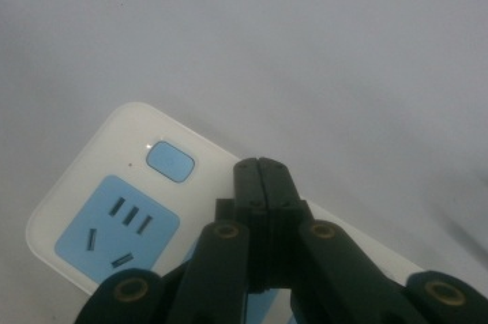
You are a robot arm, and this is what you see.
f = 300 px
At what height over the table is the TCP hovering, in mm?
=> 31 millimeters
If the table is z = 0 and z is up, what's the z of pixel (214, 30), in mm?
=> 0 millimeters
